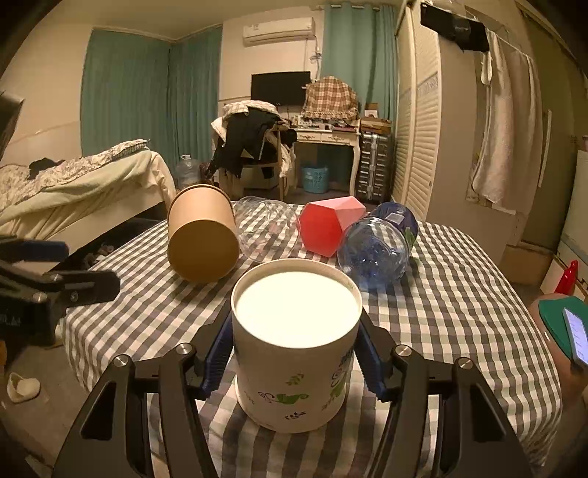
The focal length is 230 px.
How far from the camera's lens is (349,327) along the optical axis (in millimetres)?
80

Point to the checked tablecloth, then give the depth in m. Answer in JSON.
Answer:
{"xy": [459, 294], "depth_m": 0.201}

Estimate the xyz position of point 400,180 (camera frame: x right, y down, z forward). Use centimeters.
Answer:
(96.7, -60.5, 183.6)

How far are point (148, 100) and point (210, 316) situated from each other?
3.663m

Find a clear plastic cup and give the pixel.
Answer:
(268, 228)

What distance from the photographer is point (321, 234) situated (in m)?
0.268

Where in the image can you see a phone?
(575, 338)

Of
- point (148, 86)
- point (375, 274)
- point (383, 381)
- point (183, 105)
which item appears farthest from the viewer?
point (183, 105)

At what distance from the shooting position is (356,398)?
116 millimetres

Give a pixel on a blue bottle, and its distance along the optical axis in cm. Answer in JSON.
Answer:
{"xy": [379, 250], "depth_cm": 20.1}

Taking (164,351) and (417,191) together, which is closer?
(164,351)

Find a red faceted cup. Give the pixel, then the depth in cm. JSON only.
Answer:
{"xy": [327, 228], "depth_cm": 26.1}

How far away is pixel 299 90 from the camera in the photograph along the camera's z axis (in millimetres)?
2166

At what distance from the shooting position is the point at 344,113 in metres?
2.055

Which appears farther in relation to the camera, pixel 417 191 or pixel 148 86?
pixel 148 86

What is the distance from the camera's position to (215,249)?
0.696 ft

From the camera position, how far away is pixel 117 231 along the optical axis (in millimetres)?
1382

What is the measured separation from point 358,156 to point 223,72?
7.271 feet

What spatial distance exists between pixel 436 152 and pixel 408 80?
3.936 feet

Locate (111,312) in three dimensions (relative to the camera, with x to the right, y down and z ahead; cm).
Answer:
(-18.7, 6.7, 16.9)

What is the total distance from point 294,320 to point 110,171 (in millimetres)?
1352

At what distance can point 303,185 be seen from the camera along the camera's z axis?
99.14 inches
